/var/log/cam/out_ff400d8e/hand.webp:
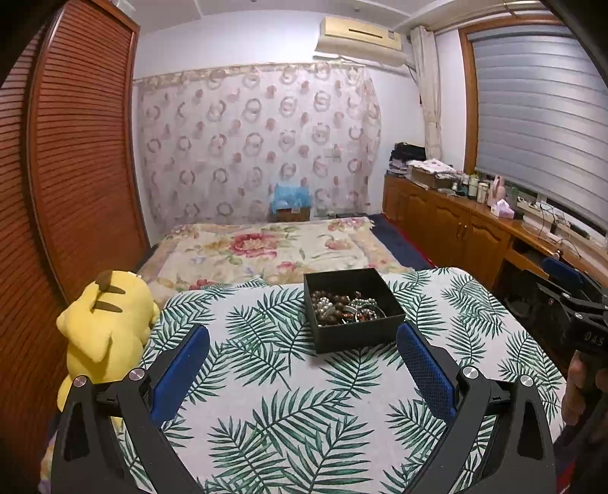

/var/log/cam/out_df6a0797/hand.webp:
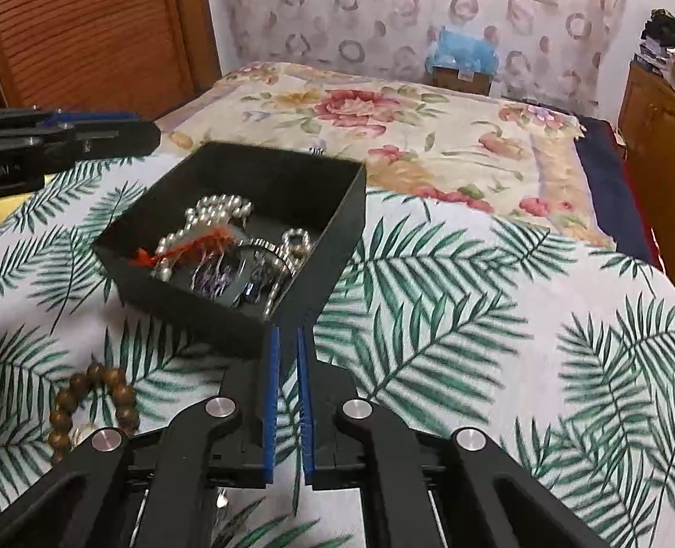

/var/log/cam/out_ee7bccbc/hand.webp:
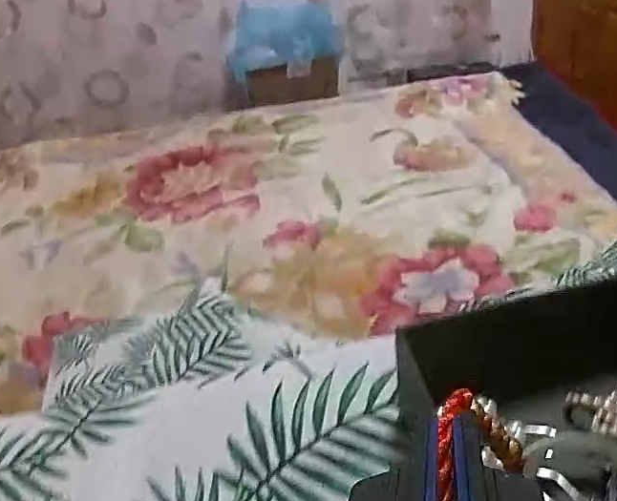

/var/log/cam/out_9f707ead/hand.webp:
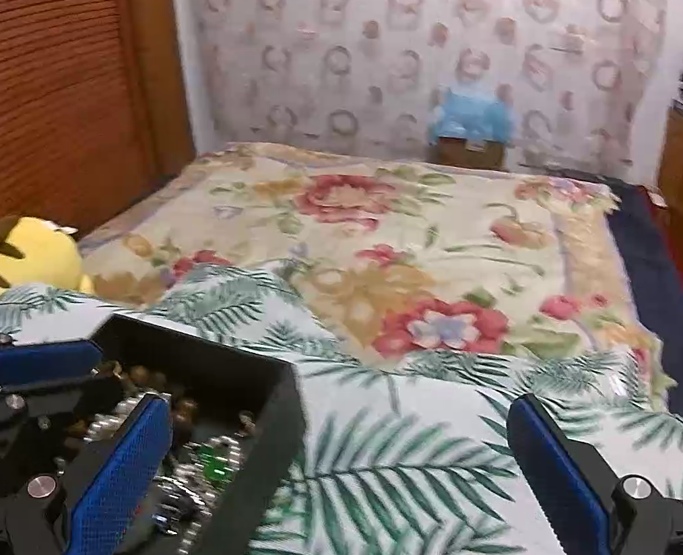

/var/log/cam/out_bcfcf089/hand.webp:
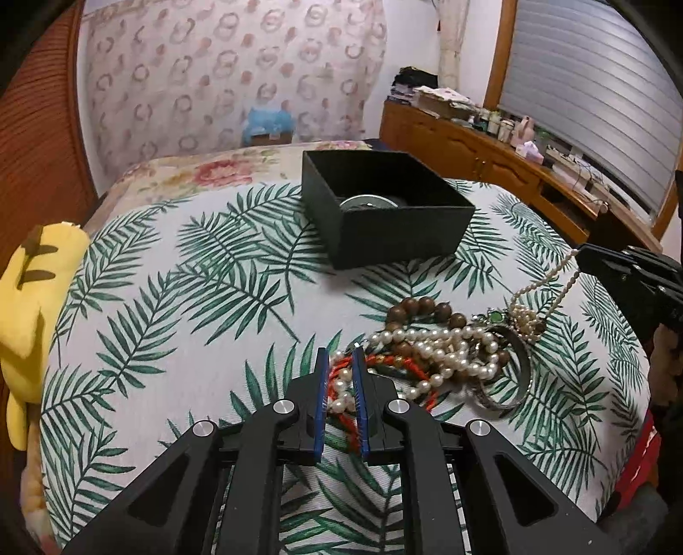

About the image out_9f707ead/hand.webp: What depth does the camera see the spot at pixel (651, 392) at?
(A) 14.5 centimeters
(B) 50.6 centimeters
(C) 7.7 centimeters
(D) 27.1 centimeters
(B) 50.6 centimeters
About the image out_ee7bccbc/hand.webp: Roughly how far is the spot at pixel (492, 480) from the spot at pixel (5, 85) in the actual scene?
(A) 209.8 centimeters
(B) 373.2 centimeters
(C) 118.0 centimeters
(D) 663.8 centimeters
(A) 209.8 centimeters
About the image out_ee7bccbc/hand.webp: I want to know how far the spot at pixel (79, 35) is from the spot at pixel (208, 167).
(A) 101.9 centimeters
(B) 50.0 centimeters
(A) 101.9 centimeters
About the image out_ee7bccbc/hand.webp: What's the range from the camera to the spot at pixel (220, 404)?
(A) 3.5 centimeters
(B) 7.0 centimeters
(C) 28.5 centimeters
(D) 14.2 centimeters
(C) 28.5 centimeters
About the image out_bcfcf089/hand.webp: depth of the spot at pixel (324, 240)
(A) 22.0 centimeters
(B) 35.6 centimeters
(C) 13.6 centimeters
(A) 22.0 centimeters
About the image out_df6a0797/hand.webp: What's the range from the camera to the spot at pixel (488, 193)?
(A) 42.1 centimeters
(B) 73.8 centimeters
(B) 73.8 centimeters
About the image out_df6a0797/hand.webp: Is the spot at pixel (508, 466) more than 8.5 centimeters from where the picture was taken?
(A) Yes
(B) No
(B) No
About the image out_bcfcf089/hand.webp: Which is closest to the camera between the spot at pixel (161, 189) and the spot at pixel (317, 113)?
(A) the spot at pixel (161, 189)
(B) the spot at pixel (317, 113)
(A) the spot at pixel (161, 189)
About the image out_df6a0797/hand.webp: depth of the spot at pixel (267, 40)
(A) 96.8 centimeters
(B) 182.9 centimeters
(B) 182.9 centimeters
